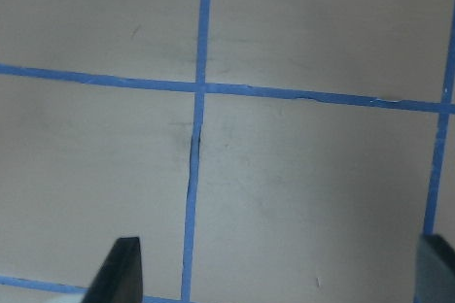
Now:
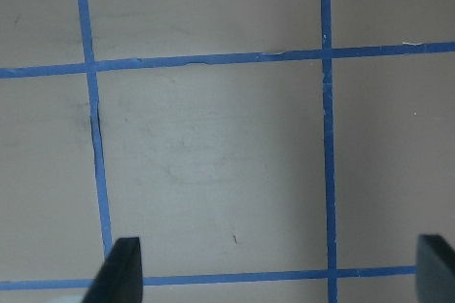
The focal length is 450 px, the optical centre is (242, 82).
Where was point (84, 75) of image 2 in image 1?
[192, 94]
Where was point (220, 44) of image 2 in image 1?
[335, 83]
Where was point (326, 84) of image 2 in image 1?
[439, 140]
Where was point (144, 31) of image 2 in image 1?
[259, 59]
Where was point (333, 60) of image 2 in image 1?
[451, 116]
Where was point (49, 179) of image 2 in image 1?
[140, 192]
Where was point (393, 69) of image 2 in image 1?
out of view
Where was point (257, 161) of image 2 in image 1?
[353, 207]
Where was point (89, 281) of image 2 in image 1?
[162, 300]
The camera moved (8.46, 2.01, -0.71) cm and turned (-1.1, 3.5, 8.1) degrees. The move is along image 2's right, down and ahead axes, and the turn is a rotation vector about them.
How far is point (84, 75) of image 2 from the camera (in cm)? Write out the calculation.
Same point in image 1: (192, 94)
Lens distortion: small
Without the rotation = (192, 94) rotated by (1.1, -3.5, -8.1) degrees = (166, 94)
Parallax in x = 166 - 84 = 82 px
Pixels from centre = 166 - 242 = -76 px
Depth = (focal length · move right - pixels from centre · move ahead) / parallax = (450 · 8.46 - (-76) · (-0.71)) / 82 = (3807 - 53.96) / 82 = 3753.04 / 82 = 45.8 cm
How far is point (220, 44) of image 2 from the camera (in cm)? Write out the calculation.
Same point in image 1: (335, 83)
Lens distortion: small
Without the rotation = (335, 83) rotated by (1.1, -3.5, -8.1) degrees = (305, 63)
Parallax in x = 305 - 220 = 85 px
Pixels from centre = 305 - 242 = 63 px
Depth = (focal length · move right - pixels from centre · move ahead) / parallax = (450 · 8.46 - 63 · (-0.71)) / 85 = (3807 - (-44.73)) / 85 = 3851.73 / 85 = 45.3 cm
